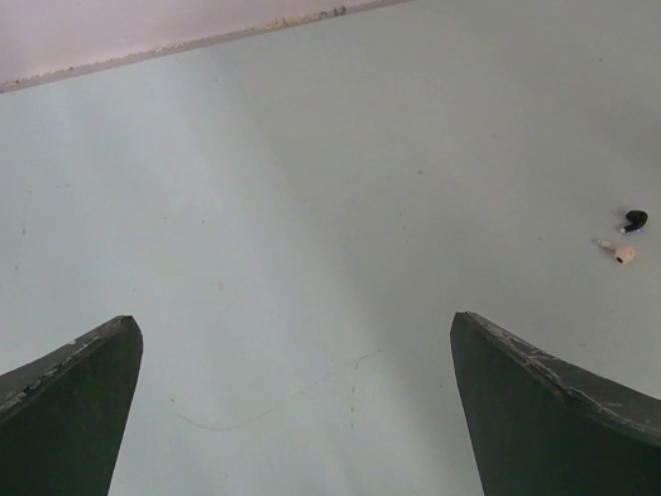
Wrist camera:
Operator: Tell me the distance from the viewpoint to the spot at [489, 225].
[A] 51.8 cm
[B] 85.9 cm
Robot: [A] 51.8 cm
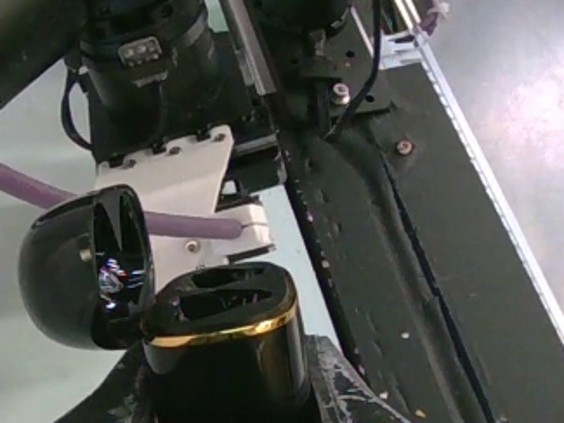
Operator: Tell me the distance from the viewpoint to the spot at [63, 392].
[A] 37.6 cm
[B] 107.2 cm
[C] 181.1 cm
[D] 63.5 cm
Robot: [A] 37.6 cm
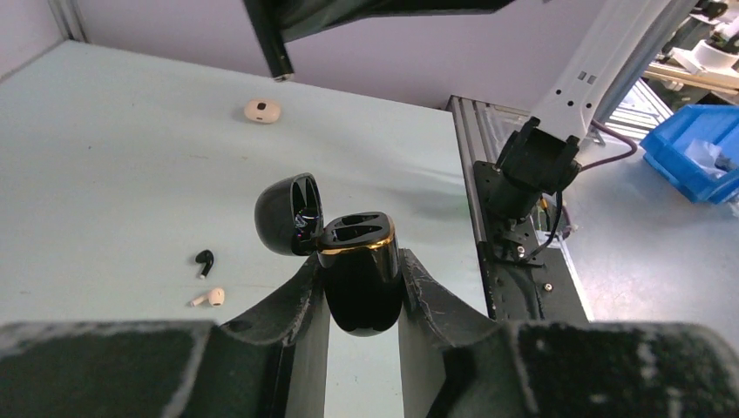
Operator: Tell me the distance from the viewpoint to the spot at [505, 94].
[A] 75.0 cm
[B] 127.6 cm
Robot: [A] 75.0 cm
